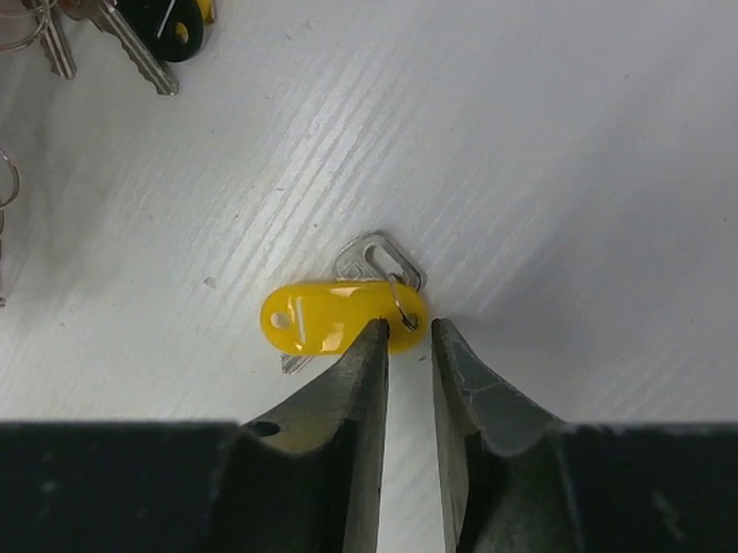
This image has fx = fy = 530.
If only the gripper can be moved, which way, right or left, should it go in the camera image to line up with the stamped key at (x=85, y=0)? left
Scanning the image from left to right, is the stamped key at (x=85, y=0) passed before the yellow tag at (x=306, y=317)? yes
